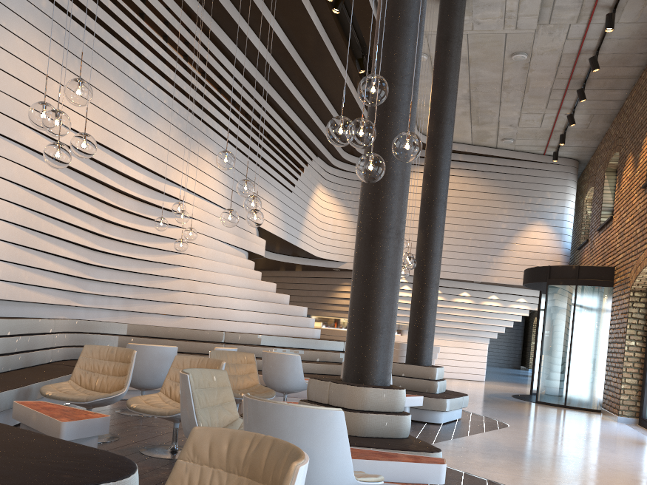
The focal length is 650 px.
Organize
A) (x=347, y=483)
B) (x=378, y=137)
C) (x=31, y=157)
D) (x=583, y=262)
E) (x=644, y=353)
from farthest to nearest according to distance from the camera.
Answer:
(x=583, y=262)
(x=644, y=353)
(x=31, y=157)
(x=378, y=137)
(x=347, y=483)

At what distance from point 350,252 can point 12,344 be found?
1154 centimetres

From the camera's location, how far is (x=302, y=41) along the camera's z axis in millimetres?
11263

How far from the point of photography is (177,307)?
370 inches

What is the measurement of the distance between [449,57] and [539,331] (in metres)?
7.99

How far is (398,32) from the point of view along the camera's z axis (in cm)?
512

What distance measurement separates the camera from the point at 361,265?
495 centimetres

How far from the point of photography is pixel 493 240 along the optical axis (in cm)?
1726

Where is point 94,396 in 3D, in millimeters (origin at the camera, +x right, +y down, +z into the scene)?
(-1814, 1214, 5035)

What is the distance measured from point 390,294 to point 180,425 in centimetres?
280

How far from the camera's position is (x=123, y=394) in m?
5.35

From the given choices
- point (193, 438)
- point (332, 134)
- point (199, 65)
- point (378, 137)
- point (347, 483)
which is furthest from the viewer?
point (199, 65)

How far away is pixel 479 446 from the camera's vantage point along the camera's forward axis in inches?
266

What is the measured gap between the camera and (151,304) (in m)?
9.22

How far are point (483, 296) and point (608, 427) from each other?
8.46 metres

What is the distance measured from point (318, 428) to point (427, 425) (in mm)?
5670

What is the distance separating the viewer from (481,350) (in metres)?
18.5

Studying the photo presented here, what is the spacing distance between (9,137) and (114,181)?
6.24ft

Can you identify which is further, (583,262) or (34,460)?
(583,262)

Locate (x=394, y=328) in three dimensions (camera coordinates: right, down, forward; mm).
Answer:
(542, 656, 4939)

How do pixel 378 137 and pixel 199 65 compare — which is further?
pixel 199 65

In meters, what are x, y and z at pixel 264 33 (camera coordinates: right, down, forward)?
(-0.92, -3.22, 10.67)

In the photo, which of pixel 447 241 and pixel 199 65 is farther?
pixel 447 241
